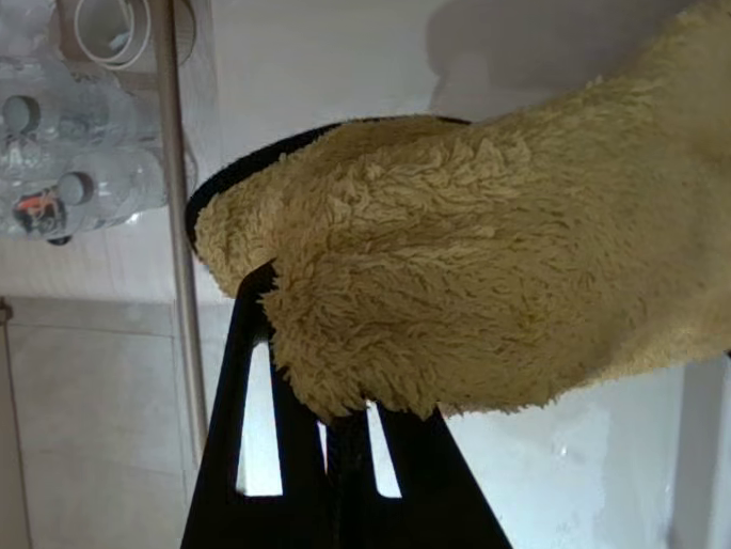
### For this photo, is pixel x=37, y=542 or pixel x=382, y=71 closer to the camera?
Pixel x=382, y=71

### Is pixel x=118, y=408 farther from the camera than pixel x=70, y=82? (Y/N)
Y

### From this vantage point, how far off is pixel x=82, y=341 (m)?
About 1.51 metres

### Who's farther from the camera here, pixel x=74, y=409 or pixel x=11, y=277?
Pixel x=74, y=409

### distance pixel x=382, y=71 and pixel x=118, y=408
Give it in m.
About 1.34 metres

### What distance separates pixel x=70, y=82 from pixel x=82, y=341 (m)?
About 0.95 metres

